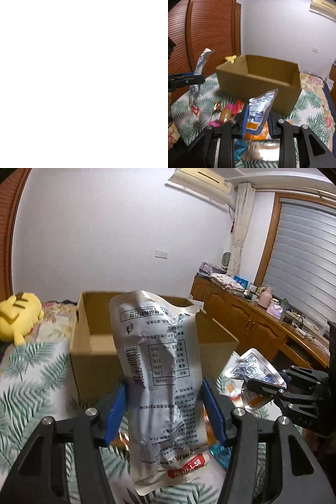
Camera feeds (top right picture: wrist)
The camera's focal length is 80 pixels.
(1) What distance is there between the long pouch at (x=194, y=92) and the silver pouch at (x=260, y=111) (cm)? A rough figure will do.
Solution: ~15 centimeters
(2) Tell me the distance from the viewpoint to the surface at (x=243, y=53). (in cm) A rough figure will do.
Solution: ~224 centimeters
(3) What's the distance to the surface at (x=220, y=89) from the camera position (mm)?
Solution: ~373 millimeters
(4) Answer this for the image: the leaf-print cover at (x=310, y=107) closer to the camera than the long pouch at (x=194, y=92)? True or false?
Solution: false
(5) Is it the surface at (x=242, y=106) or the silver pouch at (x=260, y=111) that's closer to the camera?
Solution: the silver pouch at (x=260, y=111)
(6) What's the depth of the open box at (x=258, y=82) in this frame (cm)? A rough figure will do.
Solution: ~22 centimeters
